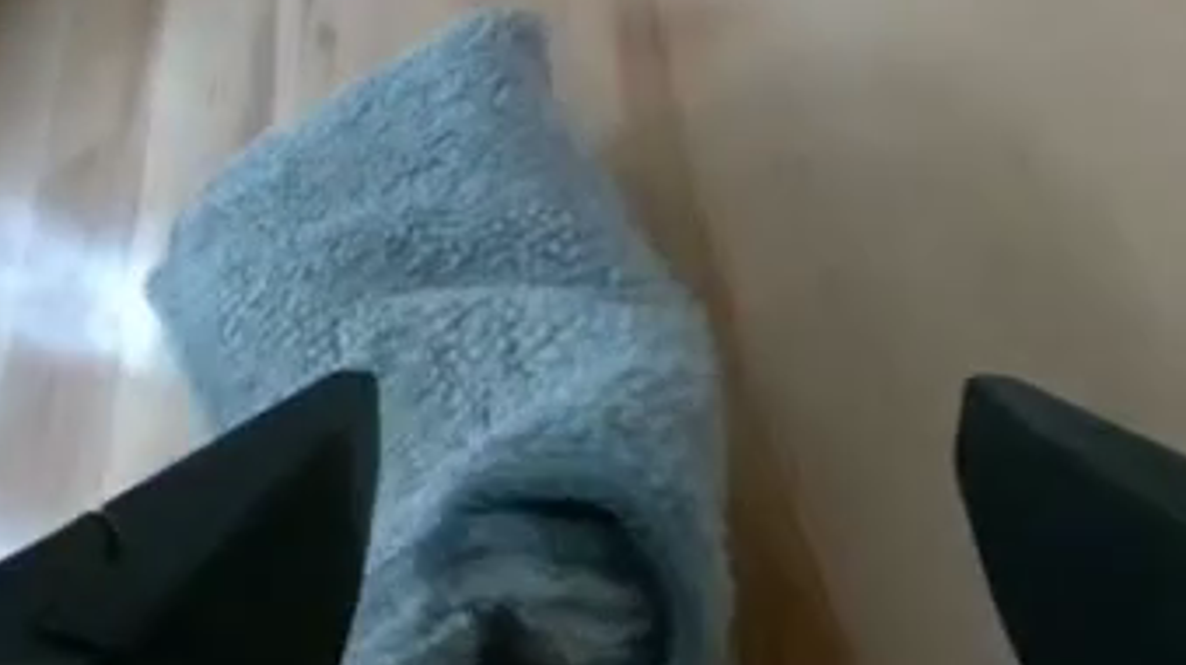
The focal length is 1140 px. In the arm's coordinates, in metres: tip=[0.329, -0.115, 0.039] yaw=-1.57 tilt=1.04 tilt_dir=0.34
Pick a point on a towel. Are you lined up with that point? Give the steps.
Towel: pixel (477, 418)
Going straight down, the gripper lands at: (884, 593)
Offset right in the image ≈ -0.038 m
Offset up in the image ≈ 0.018 m
Image right, in the arm's axes = (cos(yaw), sin(yaw)) = (cos(-1.57), sin(-1.57)) = (0.001, -1.000)
Image up, in the arm's axes = (-sin(yaw), cos(yaw)) = (1.000, 0.001)
Move = offset right × image right + offset up × image up = -0.038 × (0.001, -1.000) + 0.018 × (1.000, 0.001) = (0.018, 0.038) m
Target = tip + move = (0.329, -0.115) + (0.018, 0.038) = (0.347, -0.077) m
Length of the move = √(0.018² + 0.038²) = 0.042 m
Lined up (within 0.02 m)? 0.042 ≥ 0.02, so no
